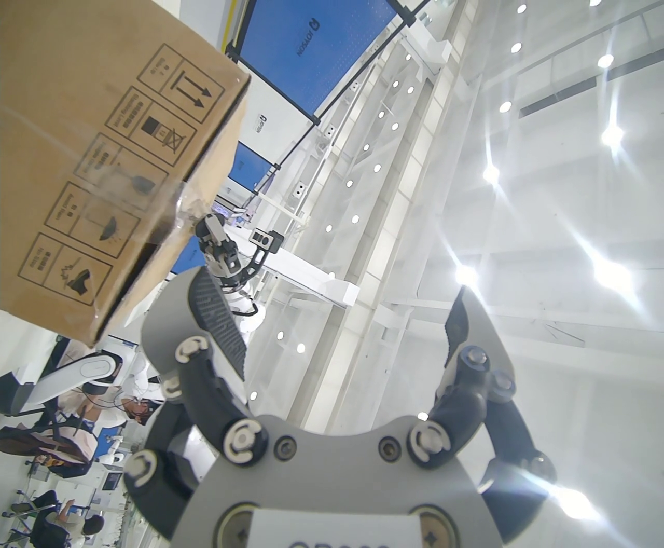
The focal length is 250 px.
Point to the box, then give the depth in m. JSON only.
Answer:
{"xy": [102, 154], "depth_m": 0.137}

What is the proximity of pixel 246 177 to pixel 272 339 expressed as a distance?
5046mm

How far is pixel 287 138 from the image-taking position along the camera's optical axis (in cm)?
328.1

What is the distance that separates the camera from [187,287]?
9.1cm

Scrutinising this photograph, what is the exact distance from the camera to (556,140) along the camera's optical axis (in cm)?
429.2

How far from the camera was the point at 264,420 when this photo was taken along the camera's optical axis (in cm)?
6.6

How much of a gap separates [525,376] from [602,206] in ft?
9.89

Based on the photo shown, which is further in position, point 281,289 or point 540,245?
point 281,289

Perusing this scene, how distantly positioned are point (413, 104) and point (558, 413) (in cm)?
767.9

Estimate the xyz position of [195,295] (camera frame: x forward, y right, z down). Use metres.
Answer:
(0.091, -0.053, 0.008)

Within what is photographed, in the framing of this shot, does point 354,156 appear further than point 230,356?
Yes

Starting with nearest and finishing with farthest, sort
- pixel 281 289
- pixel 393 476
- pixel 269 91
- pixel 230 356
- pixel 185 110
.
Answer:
1. pixel 393 476
2. pixel 230 356
3. pixel 185 110
4. pixel 269 91
5. pixel 281 289

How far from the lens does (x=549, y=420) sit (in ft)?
11.98

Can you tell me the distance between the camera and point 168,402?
2.98 inches

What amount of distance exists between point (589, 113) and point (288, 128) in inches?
203.70

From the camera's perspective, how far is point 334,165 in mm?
7428

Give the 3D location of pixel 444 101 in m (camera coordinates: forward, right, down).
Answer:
(6.625, 2.890, -4.761)

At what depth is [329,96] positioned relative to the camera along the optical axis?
2.53m
